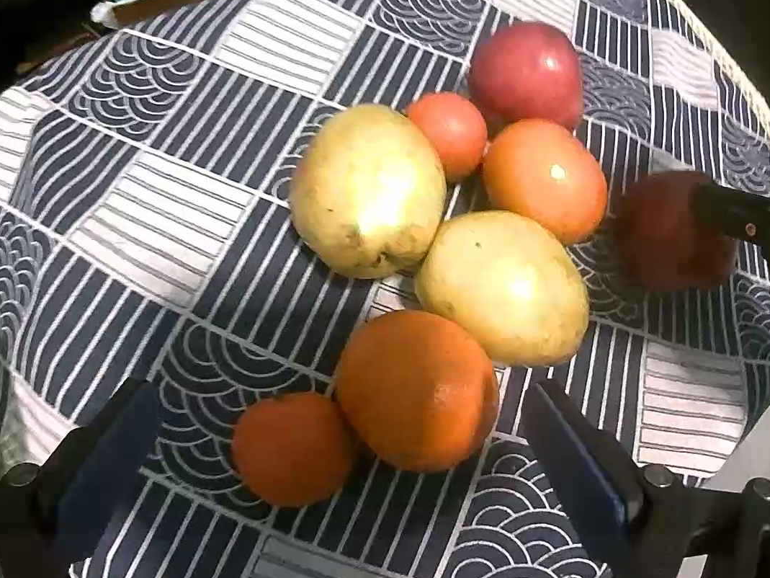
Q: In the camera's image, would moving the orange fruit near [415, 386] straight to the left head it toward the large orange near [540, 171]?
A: no
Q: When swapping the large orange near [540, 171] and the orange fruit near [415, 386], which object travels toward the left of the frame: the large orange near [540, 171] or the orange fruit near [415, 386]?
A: the large orange
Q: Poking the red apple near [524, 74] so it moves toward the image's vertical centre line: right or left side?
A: right
